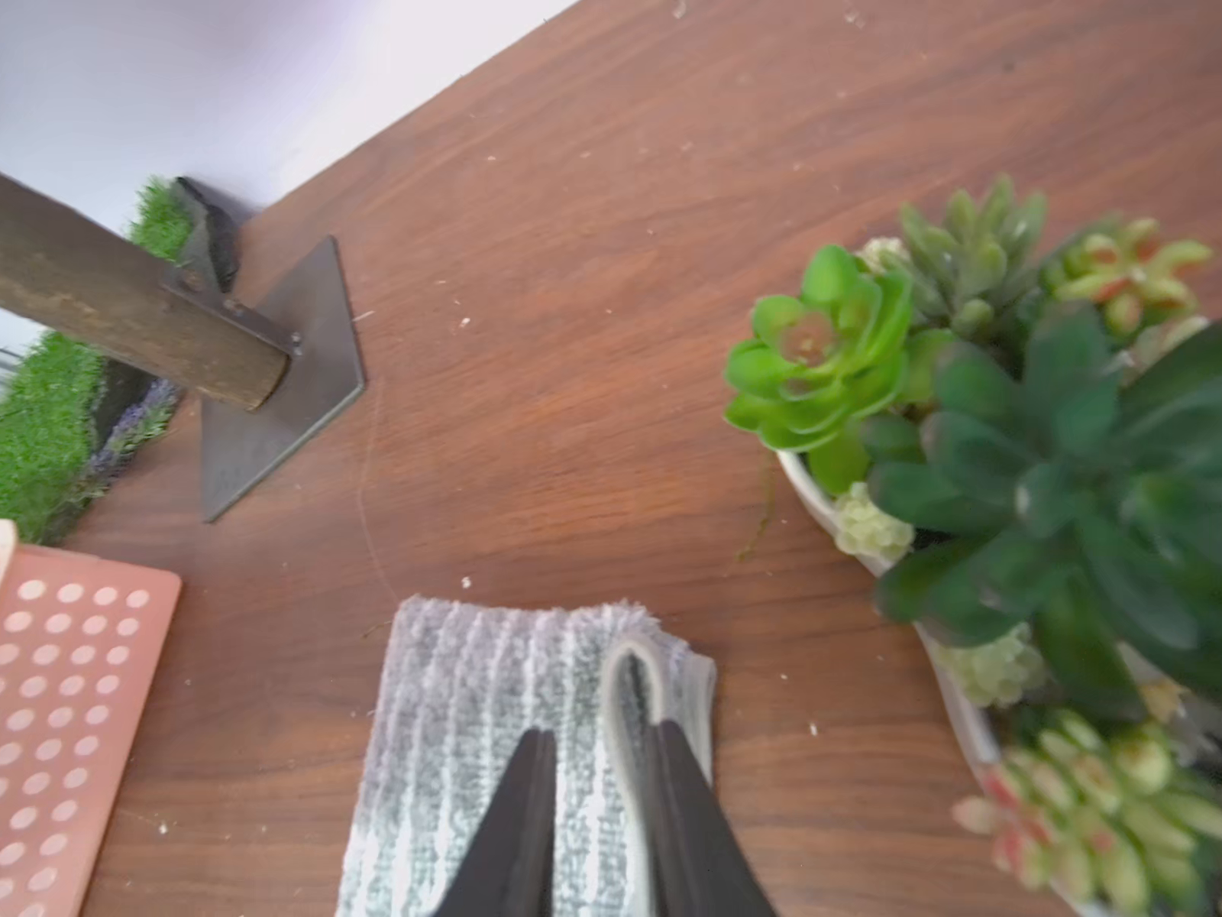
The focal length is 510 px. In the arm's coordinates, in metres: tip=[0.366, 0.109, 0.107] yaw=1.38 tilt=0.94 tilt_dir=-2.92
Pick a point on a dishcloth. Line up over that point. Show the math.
Dishcloth: at (464, 714)
Spot straight below the gripper: (707, 721)
Error right in the picture ≈ -0.071 m
Error up in the picture ≈ 0.002 m
Picture right, in the arm's axes = (cos(yaw), sin(yaw)) = (cos(1.38), sin(1.38)) = (0.190, 0.982)
Picture up, in the arm's axes = (-sin(yaw), cos(yaw)) = (-0.982, 0.190)
Move = error right * picture right + error up * picture up = -0.071 * (0.190, 0.982) + 0.002 * (-0.982, 0.190) = (-0.015, -0.069) m
Target = tip + move = (0.366, 0.109) + (-0.015, -0.069) = (0.351, 0.040) m
Distance to move = sqrt((-0.015)^2 + (-0.069)^2) = 0.071 m
Lined up already (within 0.02 m)? 0.071 >= 0.02, so no
